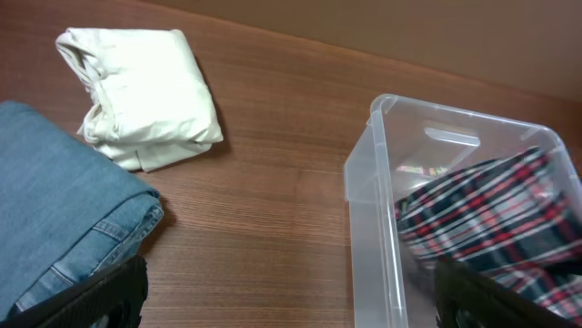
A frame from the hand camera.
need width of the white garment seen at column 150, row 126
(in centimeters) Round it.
Approximately 14 cm.
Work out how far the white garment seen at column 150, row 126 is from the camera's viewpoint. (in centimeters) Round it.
Estimated at 34 cm.
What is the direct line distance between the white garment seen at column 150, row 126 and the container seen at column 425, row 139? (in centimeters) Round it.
Looks like 35 cm.
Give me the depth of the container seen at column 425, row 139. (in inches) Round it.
Its depth is about 16 in.
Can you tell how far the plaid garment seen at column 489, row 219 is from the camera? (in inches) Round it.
11 in or so.
